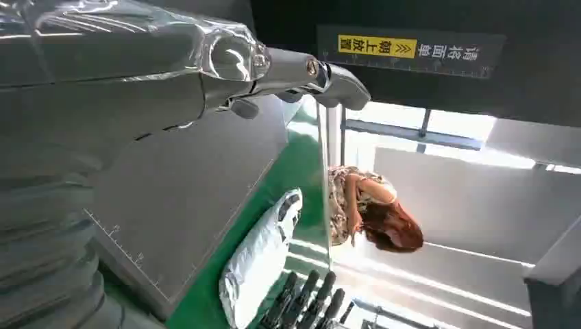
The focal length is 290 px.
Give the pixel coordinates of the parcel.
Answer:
[260,260]

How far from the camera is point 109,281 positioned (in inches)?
10.13

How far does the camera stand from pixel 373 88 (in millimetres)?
372
